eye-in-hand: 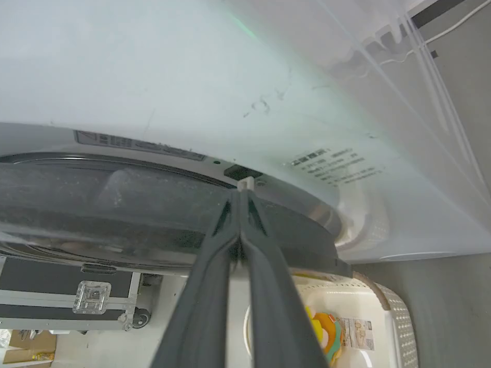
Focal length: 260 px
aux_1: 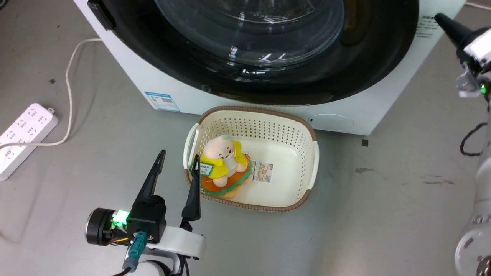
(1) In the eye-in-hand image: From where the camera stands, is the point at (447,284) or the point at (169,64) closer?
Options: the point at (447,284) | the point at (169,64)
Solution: the point at (169,64)
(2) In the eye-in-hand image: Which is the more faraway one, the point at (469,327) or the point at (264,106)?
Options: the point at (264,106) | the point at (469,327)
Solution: the point at (469,327)
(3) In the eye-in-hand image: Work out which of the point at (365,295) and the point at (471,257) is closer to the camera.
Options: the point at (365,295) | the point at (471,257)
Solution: the point at (471,257)
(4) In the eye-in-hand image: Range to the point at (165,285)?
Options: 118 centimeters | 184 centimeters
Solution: 118 centimeters
